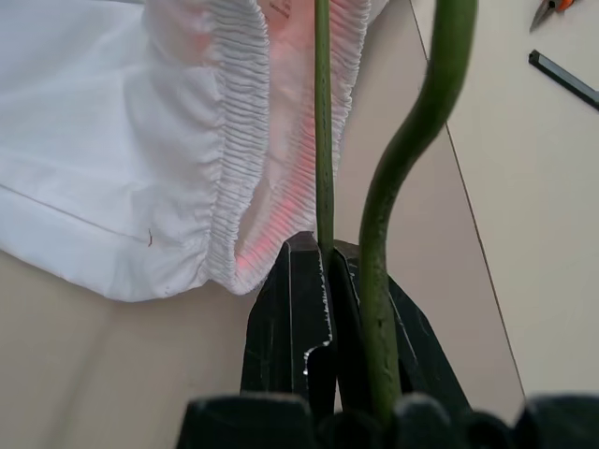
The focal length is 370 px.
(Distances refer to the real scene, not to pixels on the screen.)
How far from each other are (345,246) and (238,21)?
2.77 inches

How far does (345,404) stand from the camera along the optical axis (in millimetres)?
63

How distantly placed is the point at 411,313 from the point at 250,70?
8.7 cm

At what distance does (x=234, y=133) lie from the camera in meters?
0.124

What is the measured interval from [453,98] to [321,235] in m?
0.040

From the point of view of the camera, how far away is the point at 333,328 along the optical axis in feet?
0.194

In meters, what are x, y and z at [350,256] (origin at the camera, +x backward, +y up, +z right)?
(-0.073, -0.007, 0.011)

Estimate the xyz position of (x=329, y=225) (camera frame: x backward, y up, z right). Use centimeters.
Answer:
(-8.5, -0.1, 0.8)

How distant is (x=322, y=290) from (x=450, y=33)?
44 mm

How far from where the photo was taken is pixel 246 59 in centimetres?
11.1

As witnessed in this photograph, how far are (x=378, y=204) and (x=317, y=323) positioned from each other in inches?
0.84

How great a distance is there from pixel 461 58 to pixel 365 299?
3.9 centimetres

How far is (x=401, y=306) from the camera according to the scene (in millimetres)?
64

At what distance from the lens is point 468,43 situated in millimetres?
51

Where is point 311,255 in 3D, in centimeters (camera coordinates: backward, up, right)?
(-7.4, -0.7, 0.3)

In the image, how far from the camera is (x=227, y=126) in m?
0.124

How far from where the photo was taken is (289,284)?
0.067m

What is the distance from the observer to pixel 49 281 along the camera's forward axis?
0.196 metres
